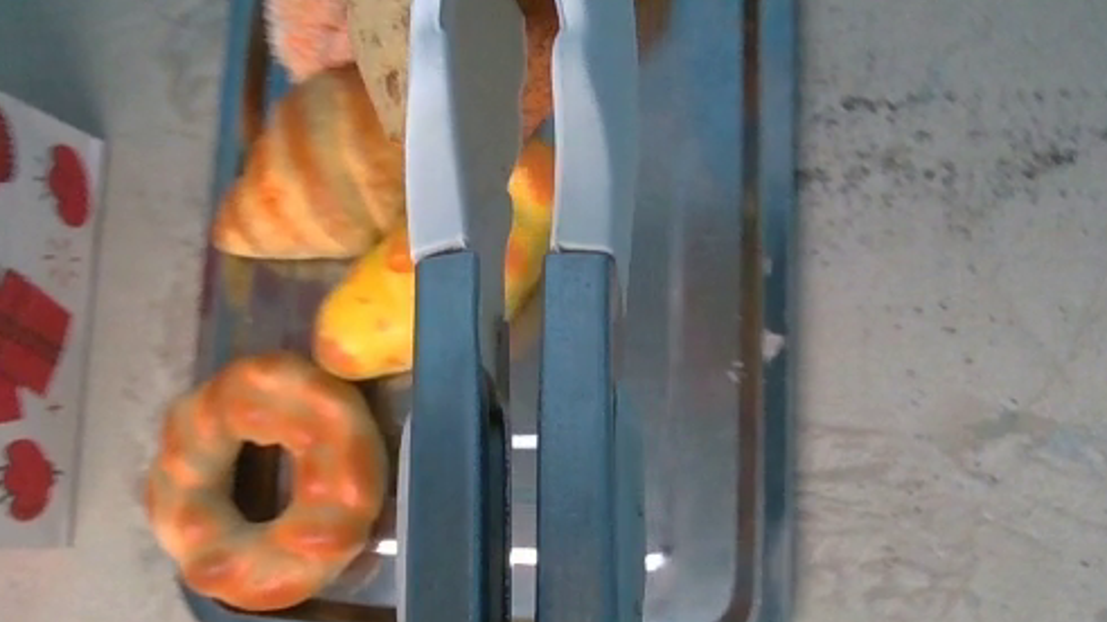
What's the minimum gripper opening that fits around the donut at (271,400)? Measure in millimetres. 102
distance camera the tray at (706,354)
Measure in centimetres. 32.6
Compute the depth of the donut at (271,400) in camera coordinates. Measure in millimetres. 364
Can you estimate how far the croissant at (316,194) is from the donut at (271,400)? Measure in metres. 0.085
